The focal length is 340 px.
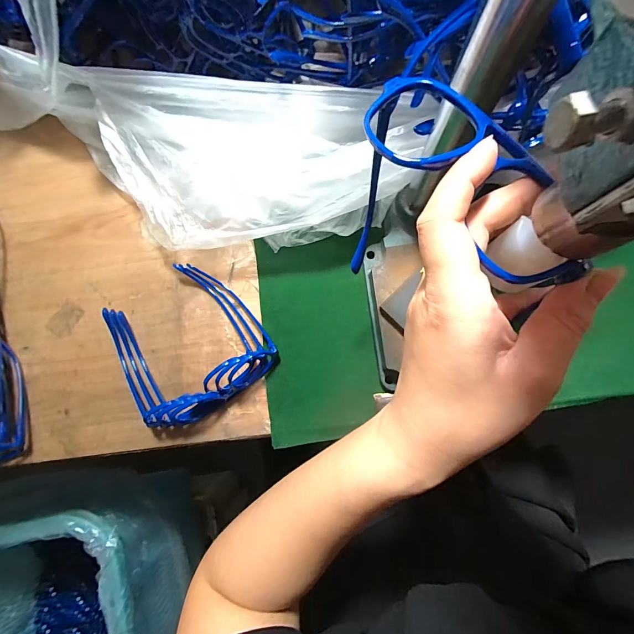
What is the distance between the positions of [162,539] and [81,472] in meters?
0.169

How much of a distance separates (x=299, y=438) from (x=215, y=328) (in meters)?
0.143

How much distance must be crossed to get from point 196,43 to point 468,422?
0.404 metres

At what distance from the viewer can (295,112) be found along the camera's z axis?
0.304 metres

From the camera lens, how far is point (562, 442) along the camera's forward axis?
108.2 centimetres

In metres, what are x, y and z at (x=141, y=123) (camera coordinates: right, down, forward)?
(-0.171, -0.189, 0.330)

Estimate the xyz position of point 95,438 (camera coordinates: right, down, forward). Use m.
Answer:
(-0.228, 0.125, 0.347)

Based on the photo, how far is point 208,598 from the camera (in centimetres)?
22.2

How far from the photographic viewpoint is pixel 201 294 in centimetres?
36.5

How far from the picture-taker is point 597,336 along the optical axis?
32.5cm

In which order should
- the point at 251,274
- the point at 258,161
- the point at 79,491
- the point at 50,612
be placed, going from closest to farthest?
the point at 258,161
the point at 251,274
the point at 79,491
the point at 50,612

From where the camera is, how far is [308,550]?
196mm

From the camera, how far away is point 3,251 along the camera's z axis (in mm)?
392

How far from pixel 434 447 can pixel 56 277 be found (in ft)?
1.438

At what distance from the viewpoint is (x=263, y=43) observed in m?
0.327

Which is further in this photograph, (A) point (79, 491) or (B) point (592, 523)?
(B) point (592, 523)

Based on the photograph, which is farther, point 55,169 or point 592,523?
point 592,523

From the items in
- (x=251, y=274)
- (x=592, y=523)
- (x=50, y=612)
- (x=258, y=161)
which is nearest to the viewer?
(x=258, y=161)

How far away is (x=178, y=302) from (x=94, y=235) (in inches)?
5.17

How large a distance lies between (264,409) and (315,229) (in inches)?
7.57

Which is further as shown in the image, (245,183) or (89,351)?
(89,351)

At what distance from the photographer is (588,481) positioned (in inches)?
41.60

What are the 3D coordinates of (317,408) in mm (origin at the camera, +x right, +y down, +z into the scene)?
(1, 92, 341)
